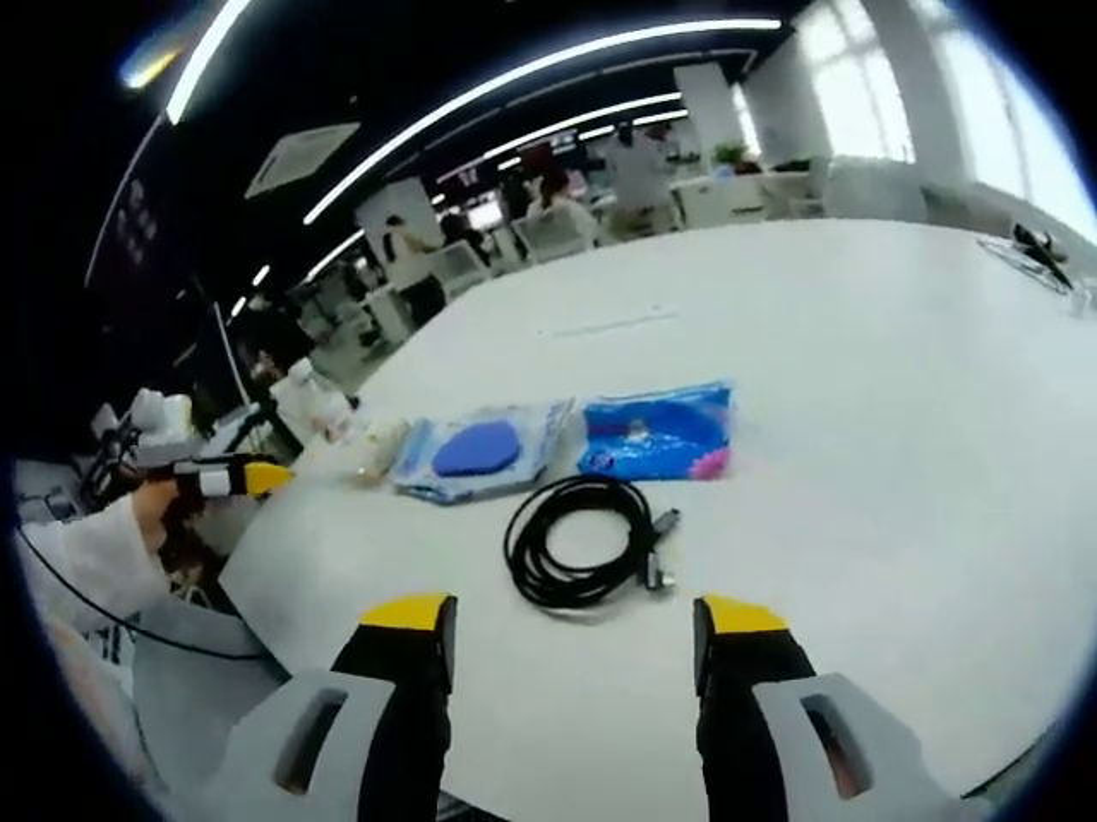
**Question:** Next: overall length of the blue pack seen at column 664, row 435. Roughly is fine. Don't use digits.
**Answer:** Twelve centimetres

